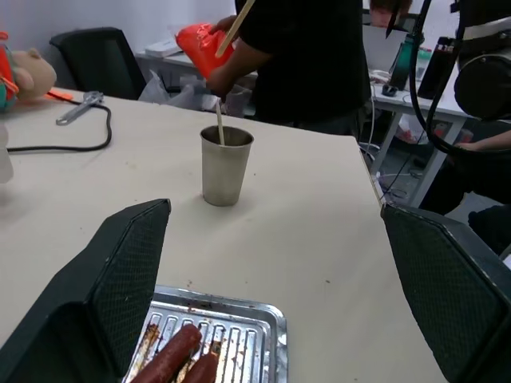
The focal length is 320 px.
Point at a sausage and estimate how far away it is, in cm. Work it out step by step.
Pixel: (185, 342)
Endpoints: (160, 351), (178, 368)
Size in the image = sqrt((178 - 160)**2 + (368 - 351)**2) = 25 px
True size ~ 1.6 cm
Depth = focal length * true size / size in the image = 320 * 1.6 / 25 = 20.5 cm
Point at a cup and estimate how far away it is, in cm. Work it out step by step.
Pixel: (224, 163)
Endpoints: (202, 166), (245, 166)
Size in the image = 245 - 202 = 43 px
True size ~ 5.2 cm
Depth = focal length * true size / size in the image = 320 * 5.2 / 43 = 38.7 cm
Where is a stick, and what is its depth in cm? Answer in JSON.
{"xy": [238, 21], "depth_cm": 41.2}
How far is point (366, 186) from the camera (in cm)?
47.8
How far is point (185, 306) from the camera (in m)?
0.248
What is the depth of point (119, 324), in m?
0.066
